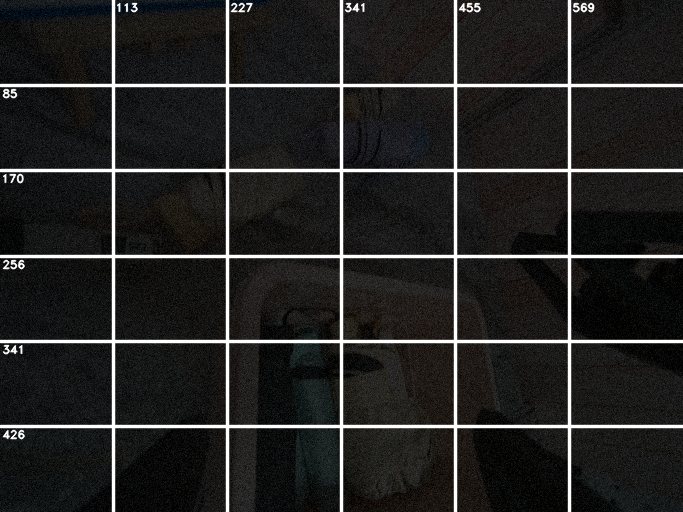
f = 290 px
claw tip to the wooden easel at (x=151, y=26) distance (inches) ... 11.7
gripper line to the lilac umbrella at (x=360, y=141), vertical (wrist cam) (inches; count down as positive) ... -1.8
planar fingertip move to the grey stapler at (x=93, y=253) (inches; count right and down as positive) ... (-6.9, 0.0)
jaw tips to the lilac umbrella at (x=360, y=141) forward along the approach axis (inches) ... 15.2
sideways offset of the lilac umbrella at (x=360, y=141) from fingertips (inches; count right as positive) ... 1.1
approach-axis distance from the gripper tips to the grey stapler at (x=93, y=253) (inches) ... 4.8
